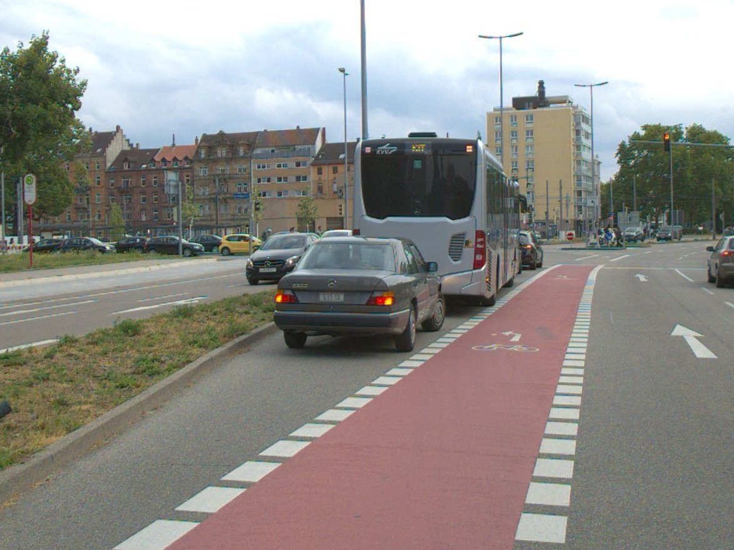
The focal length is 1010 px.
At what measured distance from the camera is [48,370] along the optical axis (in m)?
10.5

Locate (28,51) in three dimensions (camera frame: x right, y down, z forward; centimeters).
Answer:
(-1481, -935, 4364)

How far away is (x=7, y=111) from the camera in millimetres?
42460

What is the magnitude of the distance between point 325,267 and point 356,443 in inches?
235

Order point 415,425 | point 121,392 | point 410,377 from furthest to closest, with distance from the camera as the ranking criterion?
point 410,377, point 121,392, point 415,425

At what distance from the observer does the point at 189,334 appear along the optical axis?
14300mm

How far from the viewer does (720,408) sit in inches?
354

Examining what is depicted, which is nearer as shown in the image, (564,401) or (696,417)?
(696,417)

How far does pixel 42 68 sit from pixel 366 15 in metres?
20.2

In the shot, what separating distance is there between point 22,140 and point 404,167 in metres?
31.0

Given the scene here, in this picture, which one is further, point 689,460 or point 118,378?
point 118,378

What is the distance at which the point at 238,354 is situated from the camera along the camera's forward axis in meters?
12.5

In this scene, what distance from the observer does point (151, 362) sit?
1076 cm

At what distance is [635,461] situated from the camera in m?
6.91

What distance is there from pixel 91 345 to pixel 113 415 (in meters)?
5.45

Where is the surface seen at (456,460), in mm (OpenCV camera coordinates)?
(615, 1212, 6956)

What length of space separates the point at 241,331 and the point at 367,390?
181 inches

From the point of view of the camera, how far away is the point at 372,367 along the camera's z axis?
11.5m

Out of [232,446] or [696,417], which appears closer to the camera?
[232,446]

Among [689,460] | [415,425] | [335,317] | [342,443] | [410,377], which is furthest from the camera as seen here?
[335,317]

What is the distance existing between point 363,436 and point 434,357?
492cm

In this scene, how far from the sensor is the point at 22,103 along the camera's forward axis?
43.6 metres

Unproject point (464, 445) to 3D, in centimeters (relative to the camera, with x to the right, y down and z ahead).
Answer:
(70, 118, 733)
